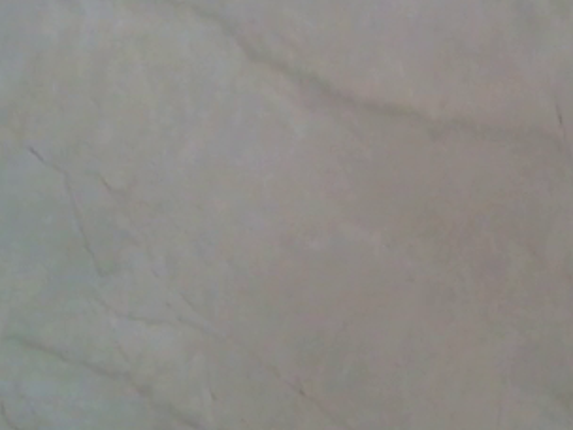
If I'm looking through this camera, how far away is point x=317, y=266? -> Approximately 0.359 m.
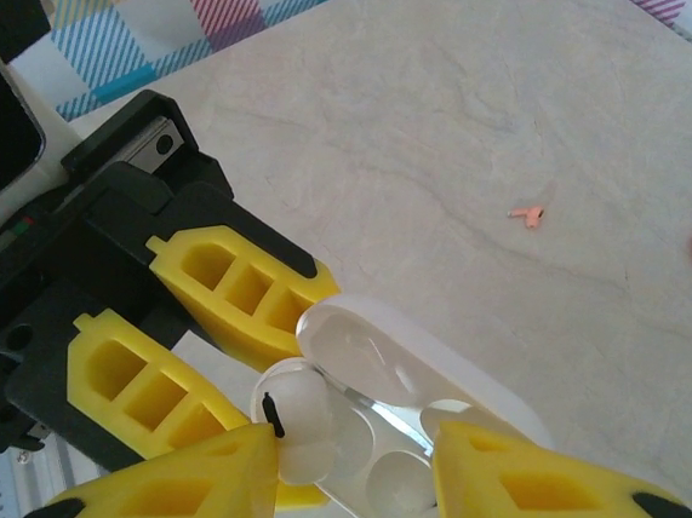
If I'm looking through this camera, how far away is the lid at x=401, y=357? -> Approximately 0.091 m.
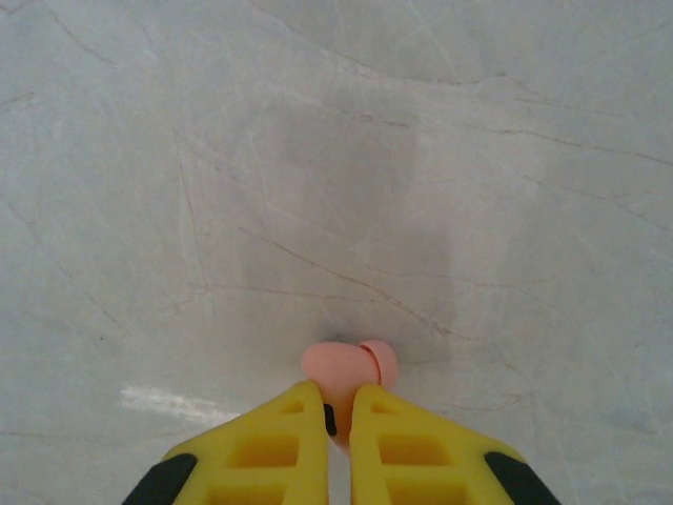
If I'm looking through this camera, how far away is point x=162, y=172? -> Approximately 0.092 m.
